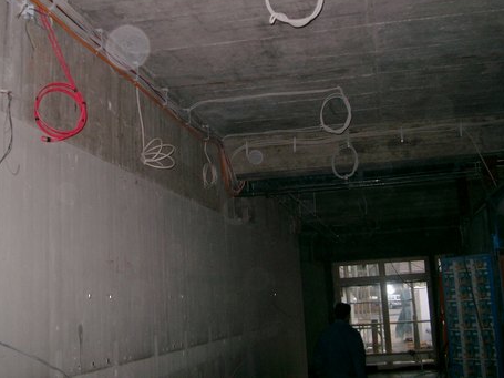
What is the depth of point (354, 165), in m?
6.631
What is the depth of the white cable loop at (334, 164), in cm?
667.1
